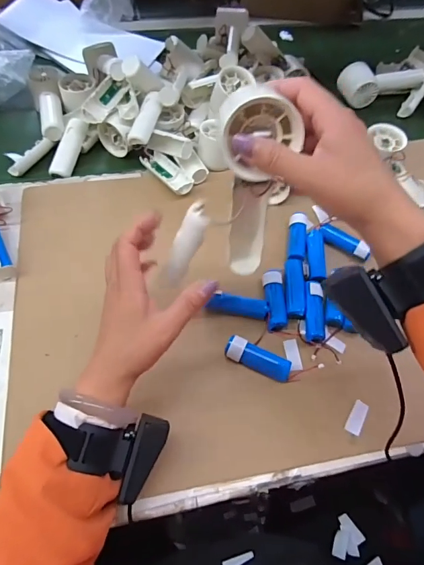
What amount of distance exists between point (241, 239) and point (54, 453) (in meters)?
0.228

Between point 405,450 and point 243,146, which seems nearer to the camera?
point 243,146

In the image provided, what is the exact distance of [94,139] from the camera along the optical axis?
0.609 metres

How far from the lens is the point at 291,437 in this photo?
0.424m

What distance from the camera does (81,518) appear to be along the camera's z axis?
0.983 feet

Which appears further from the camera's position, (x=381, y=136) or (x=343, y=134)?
(x=381, y=136)

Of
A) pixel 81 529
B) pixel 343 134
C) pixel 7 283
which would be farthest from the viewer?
pixel 7 283

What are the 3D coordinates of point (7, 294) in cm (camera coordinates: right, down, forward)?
(-24.6, 1.5, 47.1)

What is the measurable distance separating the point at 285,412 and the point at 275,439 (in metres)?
0.030

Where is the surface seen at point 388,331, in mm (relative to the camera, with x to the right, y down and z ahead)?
(128, 36, 288)

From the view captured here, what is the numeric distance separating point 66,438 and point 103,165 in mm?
442

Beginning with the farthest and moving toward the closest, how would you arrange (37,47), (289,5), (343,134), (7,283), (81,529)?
(289,5), (37,47), (7,283), (81,529), (343,134)

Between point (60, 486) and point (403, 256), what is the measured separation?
0.298m

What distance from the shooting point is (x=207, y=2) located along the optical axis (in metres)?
0.860

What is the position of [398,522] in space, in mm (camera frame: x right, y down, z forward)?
(280, 361, 596)

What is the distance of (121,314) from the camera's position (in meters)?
0.321

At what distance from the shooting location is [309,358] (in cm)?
44.5

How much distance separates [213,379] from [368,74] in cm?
59.0

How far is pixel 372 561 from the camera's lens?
1.571 feet

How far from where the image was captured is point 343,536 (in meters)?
0.495

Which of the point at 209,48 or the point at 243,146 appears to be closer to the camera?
the point at 243,146

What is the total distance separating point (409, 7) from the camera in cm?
93.0

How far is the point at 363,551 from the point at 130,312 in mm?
428
